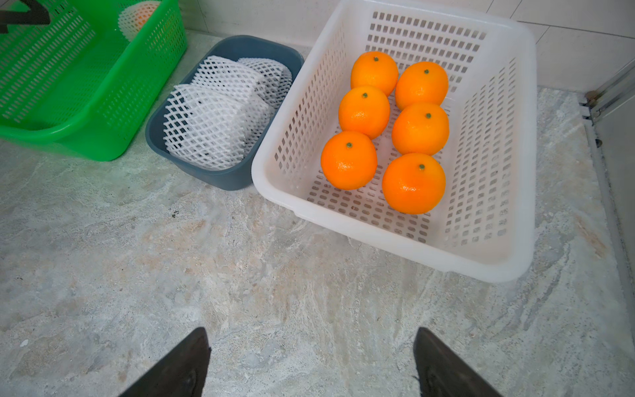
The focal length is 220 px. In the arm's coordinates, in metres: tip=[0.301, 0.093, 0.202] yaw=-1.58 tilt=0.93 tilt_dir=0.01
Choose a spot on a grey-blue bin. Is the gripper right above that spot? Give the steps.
Grey-blue bin: pixel (236, 47)
Spot straight below the gripper: (313, 333)
Error right in the picture ≈ -0.129 m
Error up in the picture ≈ 0.407 m
Picture right, in the arm's axes = (cos(yaw), sin(yaw)) = (cos(-1.58), sin(-1.58)) = (-0.009, -1.000)
Picture up, in the arm's axes = (-sin(yaw), cos(yaw)) = (1.000, -0.009)
Move = error right × picture right + error up × picture up = -0.129 × (-0.009, -1.000) + 0.407 × (1.000, -0.009) = (0.408, 0.125) m
Target = tip + move = (0.301, 0.093) + (0.408, 0.125) = (0.709, 0.218) m
Length of the move = √(0.408² + 0.125²) = 0.427 m
Lined up (within 0.02 m)? 0.427 ≥ 0.02, so no
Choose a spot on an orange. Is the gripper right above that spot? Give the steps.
Orange: pixel (413, 184)
Spot straight below the gripper: (313, 333)
Error right in the picture ≈ 0.123 m
Error up in the picture ≈ 0.151 m
Picture right, in the arm's axes = (cos(yaw), sin(yaw)) = (cos(-1.58), sin(-1.58)) = (-0.009, -1.000)
Picture up, in the arm's axes = (-sin(yaw), cos(yaw)) = (1.000, -0.009)
Move = error right × picture right + error up × picture up = 0.123 × (-0.009, -1.000) + 0.151 × (1.000, -0.009) = (0.150, -0.124) m
Target = tip + move = (0.301, 0.093) + (0.150, -0.124) = (0.451, -0.031) m
Length of the move = √(0.150² + (-0.124)²) = 0.195 m
Lined up (within 0.02 m)? 0.195 ≥ 0.02, so no
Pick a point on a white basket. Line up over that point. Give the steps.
White basket: pixel (473, 237)
Spot straight below the gripper: (313, 333)
Error right in the picture ≈ 0.176 m
Error up in the picture ≈ 0.089 m
Picture right, in the arm's axes = (cos(yaw), sin(yaw)) = (cos(-1.58), sin(-1.58)) = (-0.009, -1.000)
Picture up, in the arm's axes = (-sin(yaw), cos(yaw)) = (1.000, -0.009)
Move = error right × picture right + error up × picture up = 0.176 × (-0.009, -1.000) + 0.089 × (1.000, -0.009) = (0.087, -0.177) m
Target = tip + move = (0.301, 0.093) + (0.087, -0.177) = (0.388, -0.084) m
Length of the move = √(0.087² + (-0.177)²) = 0.197 m
Lined up to begin with (within 0.02 m)? 0.197 ≥ 0.02, so no
